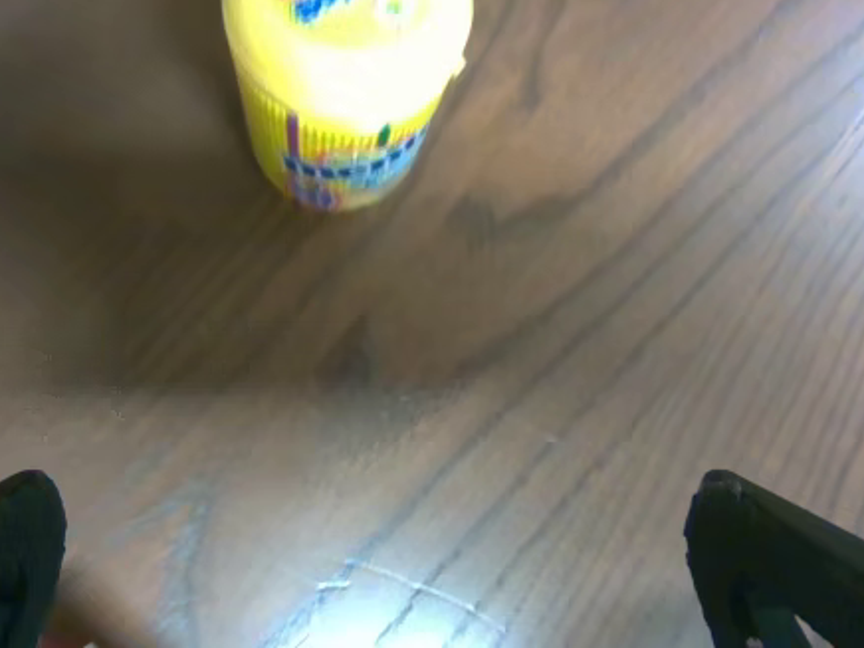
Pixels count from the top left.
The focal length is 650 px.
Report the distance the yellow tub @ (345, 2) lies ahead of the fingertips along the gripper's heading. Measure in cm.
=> about 7.7 centimetres
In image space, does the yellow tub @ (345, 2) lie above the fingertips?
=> yes
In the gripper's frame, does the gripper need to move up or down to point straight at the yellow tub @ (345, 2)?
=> up
